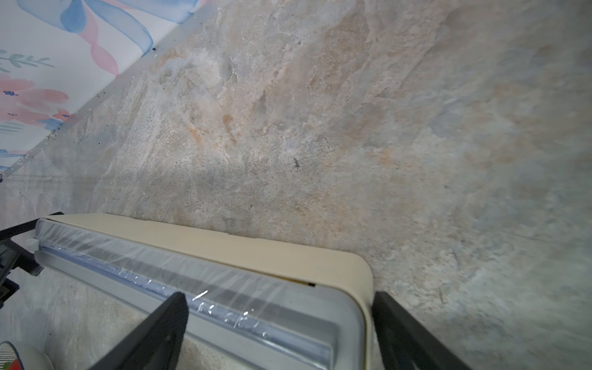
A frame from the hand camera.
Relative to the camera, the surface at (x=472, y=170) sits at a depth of 12 centimeters.
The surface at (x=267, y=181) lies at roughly 18 centimeters from the camera.
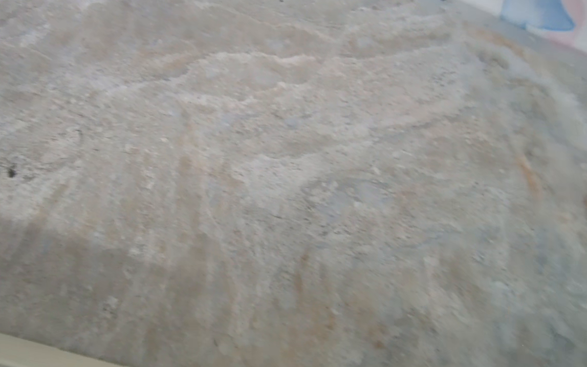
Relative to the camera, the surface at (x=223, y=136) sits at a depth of 20 centimeters.
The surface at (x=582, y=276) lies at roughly 23 centimeters from the camera.
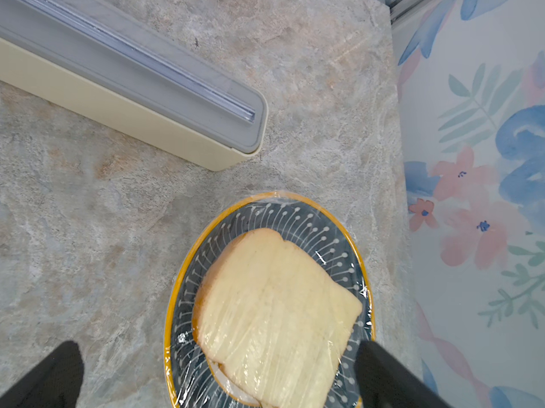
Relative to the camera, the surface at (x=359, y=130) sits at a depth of 43 centimeters.
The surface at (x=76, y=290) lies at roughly 19 centimeters from the camera.
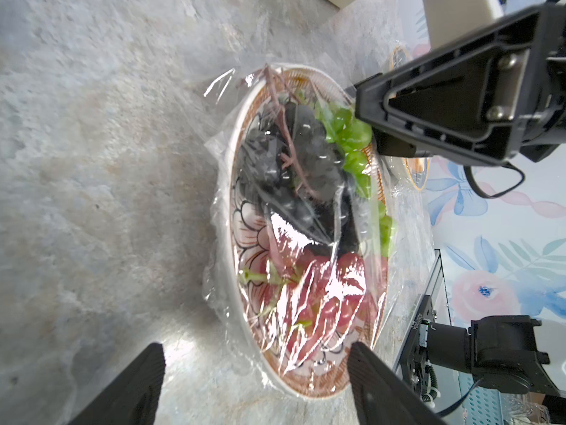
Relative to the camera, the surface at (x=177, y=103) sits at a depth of 12 centimeters.
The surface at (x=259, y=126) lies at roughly 12 centimeters from the camera.
